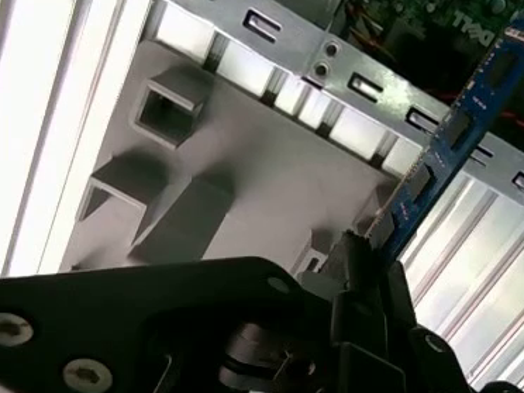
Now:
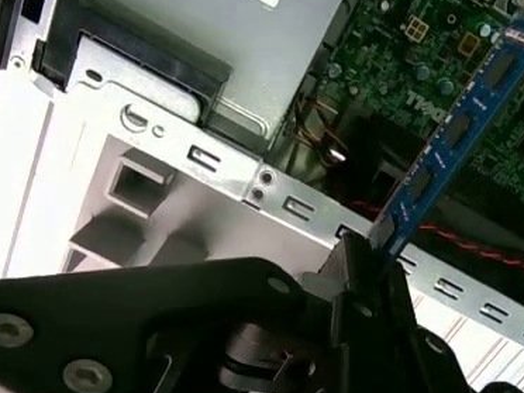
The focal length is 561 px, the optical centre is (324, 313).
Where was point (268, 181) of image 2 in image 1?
[332, 54]
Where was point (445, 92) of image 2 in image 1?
[496, 10]
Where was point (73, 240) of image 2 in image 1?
[95, 176]
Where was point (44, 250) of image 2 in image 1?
[61, 194]
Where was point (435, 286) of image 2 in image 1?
[513, 181]
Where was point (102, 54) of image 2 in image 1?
out of view
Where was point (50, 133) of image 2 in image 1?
[69, 63]
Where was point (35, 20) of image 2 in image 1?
out of view
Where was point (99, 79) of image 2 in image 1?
out of view
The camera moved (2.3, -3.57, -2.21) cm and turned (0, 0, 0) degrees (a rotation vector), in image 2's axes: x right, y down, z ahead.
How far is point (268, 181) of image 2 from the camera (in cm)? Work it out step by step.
In image 1: (332, 54)
Lens distortion: small
With the camera's turn undone = (332, 54) rotated by (0, 0, 0) degrees = (332, 54)
Parallax in y = 54 − 181 = -127 px
Pixels from centre = 54 − 313 = -259 px
Depth = (focal length × move down − pixels from centre × move ahead) ÷ parallax = (561 × (-3.57) − (-259) × (-2.21)) ÷ (-127) = (-2002.77 − 572.39) ÷ (-127) = -2575.16 ÷ (-127) = 20.3 cm
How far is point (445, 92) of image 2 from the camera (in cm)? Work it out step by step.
In image 1: (496, 10)
Lens distortion: small
With the camera's turn undone = (496, 10) rotated by (0, 0, 0) degrees = (496, 10)
Parallax in y = 10 − 92 = -82 px
Pixels from centre = 10 − 313 = -303 px
Depth = (focal length × move down − pixels from centre × move ahead) ÷ parallax = (561 × (-3.57) − (-303) × (-2.21)) ÷ (-82) = (-2002.77 − 669.63) ÷ (-82) = -2672.4 ÷ (-82) = 32.6 cm
